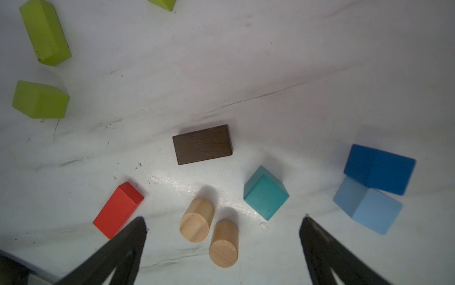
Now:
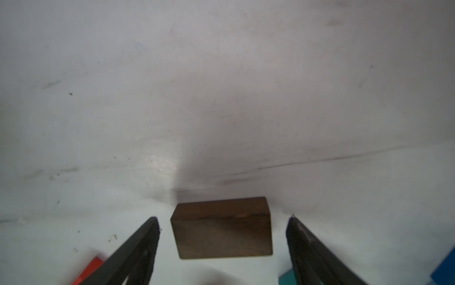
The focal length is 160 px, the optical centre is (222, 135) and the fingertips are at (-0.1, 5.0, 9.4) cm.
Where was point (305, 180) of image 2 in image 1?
[249, 111]
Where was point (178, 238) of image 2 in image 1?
[176, 148]
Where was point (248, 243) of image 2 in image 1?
[216, 147]
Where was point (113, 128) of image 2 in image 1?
[142, 92]
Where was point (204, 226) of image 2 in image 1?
[191, 138]
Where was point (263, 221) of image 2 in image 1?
[223, 130]
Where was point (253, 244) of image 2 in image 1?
[220, 147]
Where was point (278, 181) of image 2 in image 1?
[234, 113]
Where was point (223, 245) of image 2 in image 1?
[202, 150]
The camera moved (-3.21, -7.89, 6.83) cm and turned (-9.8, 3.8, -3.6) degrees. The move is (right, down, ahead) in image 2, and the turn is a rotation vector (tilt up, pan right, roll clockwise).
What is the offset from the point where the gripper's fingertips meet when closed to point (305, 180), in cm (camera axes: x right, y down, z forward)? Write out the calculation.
In image 1: (249, 111)
Lens distortion: small
Without the rotation = (249, 111) rotated by (9.8, -3.8, 3.6) degrees = (241, 84)
Disparity in y = 84 - 180 = -96 px
Pixels from centre = 84 - 135 = -51 px
Depth = (focal length · move down - pixels from centre · move ahead) / disparity = (160 · (-7.89) - (-51) · 6.83) / (-96) = (-1262.4 - (-348.33)) / (-96) = -914.07 / (-96) = 9.5 cm
Right of the camera = (x - centre x) · depth / focal length = (305 - 222) · 9.5 / 160 = 4.9 cm
Down from the camera = (y - centre y) · depth / focal length = (180 - 135) · 9.5 / 160 = 2.7 cm
From the fingertips = (right, down, depth) - fingertips = (4.9, 2.7, 9.5) - (-0.1, 5.0, 9.4) = (5.0, -2.3, 0.1) cm
Between the fingers? no
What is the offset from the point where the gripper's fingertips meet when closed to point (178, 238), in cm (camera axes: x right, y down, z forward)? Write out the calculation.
In image 1: (176, 148)
Lens distortion: small
Without the rotation = (176, 148) rotated by (9.8, -3.8, 3.6) degrees = (164, 117)
Disparity in y = 117 - 238 = -121 px
Pixels from centre = 117 - 135 = -18 px
Depth = (focal length · move down - pixels from centre · move ahead) / disparity = (160 · (-7.89) - (-18) · 6.83) / (-121) = (-1262.4 - (-122.94)) / (-121) = -1139.46 / (-121) = 9.4 cm
Right of the camera ≈ -2.6 cm
Down from the camera ≈ 5.7 cm
From the fingertips = (right, down, depth) - fingertips = (-2.6, 5.7, 9.4) - (-0.1, 5.0, 9.4) = (-2.5, 0.7, 0.0) cm
Between the fingers? maybe
